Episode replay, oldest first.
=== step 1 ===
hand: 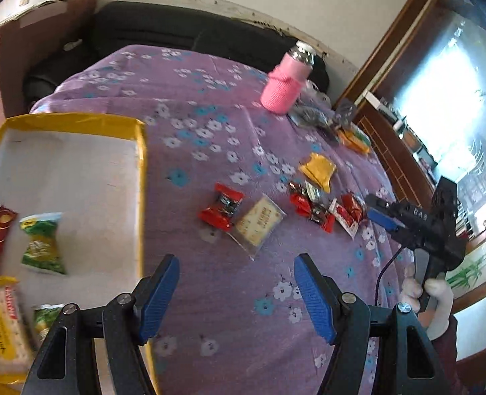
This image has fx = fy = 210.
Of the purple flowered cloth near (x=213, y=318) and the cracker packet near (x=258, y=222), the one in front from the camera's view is the purple flowered cloth.
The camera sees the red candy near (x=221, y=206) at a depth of twenty-three centimetres.
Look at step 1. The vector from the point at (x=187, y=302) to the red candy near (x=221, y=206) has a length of eleven centimetres.
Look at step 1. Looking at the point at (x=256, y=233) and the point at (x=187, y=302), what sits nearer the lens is the point at (x=187, y=302).
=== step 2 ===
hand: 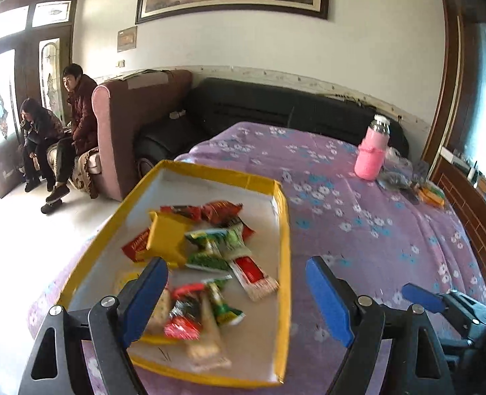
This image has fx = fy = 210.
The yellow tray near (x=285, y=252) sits twenty-five centimetres from the camera.
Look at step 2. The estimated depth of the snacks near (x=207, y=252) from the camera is twenty-four centimetres.
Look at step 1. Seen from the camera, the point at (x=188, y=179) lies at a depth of twenty-five centimetres.
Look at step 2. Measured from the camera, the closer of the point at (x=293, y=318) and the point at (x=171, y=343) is the point at (x=171, y=343).
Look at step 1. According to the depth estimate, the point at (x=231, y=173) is twenty-nine centimetres from the camera.
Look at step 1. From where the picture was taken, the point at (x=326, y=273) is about twenty-five centimetres away.
